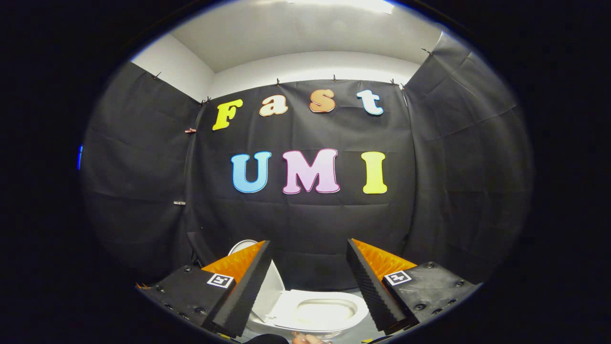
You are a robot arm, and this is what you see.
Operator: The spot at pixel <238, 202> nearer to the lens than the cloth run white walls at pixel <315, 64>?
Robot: yes
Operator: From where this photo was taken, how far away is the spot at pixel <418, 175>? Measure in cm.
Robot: It's about 92.3 cm away.
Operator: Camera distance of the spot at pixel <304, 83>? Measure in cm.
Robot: Somewhere near 123.0 cm.
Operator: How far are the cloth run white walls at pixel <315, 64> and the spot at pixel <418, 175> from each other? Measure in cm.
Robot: Approximately 169.4 cm.
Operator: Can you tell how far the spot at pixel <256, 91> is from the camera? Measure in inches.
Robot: The camera is 48.6 in from the spot at pixel <256, 91>.
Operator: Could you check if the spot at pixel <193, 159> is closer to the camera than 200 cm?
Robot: yes
